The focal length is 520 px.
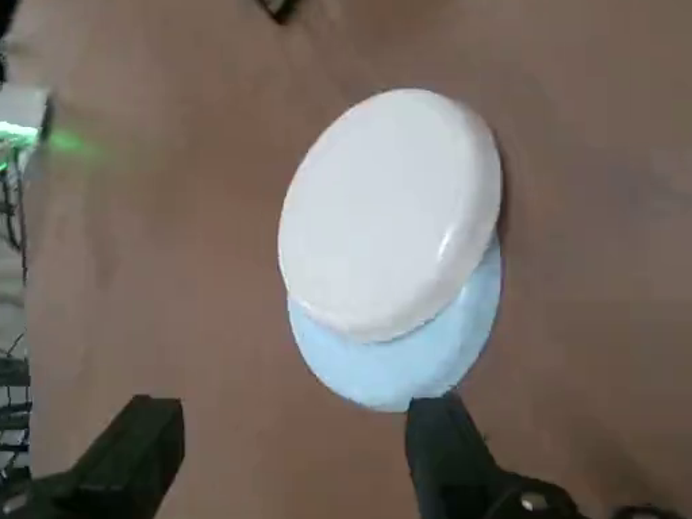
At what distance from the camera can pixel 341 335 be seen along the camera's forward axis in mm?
349

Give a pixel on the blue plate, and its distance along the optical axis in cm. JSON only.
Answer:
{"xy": [414, 360], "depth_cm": 31.9}

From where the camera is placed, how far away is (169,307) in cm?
58.9

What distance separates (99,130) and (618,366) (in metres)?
0.852

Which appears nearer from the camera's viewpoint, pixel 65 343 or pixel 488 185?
pixel 488 185

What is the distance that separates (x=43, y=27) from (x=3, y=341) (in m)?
0.942

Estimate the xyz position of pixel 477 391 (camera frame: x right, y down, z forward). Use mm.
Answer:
(77, 77, 312)

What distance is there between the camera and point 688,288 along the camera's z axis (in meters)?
0.245

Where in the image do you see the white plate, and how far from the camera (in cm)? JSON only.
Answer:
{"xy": [391, 216], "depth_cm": 31.9}

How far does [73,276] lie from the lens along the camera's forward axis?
83.3 cm

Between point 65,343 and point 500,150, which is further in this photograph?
point 65,343

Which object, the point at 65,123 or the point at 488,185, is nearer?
the point at 488,185

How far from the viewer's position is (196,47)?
644 mm

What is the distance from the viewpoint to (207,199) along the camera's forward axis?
56.6 centimetres

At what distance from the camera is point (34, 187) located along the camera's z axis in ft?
3.607

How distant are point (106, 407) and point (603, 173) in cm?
64.2

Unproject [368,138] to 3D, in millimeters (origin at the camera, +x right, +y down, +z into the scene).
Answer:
(15, -82, 350)

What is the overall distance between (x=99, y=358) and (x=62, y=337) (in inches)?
6.43

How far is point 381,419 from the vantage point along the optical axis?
1.177 ft
